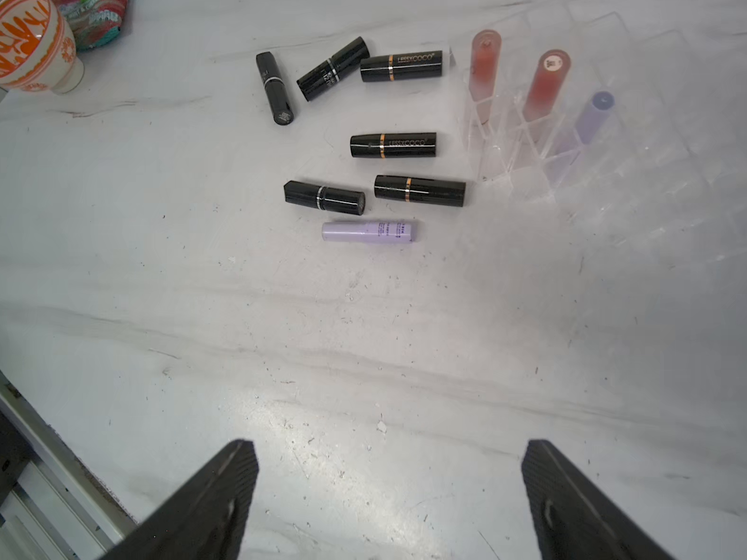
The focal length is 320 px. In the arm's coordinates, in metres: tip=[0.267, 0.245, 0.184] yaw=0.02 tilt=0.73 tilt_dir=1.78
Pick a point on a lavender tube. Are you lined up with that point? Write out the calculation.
Lavender tube: at (368, 232)
Going straight down, the gripper lands at: (424, 399)
Error right in the image ≈ -0.045 m
Error up in the image ≈ 0.128 m
Image right, in the arm's axes = (cos(yaw), sin(yaw)) = (cos(0.02), sin(0.02)) = (1.000, 0.020)
Image up, in the arm's axes = (-sin(yaw), cos(yaw)) = (-0.020, 1.000)
Move = error right * image right + error up * image up = -0.045 * (1.000, 0.020) + 0.128 * (-0.020, 1.000) = (-0.048, 0.127) m
Goal = tip + move = (0.267, 0.245) + (-0.048, 0.127) = (0.219, 0.372) m
Distance to move = sqrt((-0.048)^2 + 0.127^2) = 0.136 m
Lined up (within 0.02 m)? 0.136 >= 0.02, so no
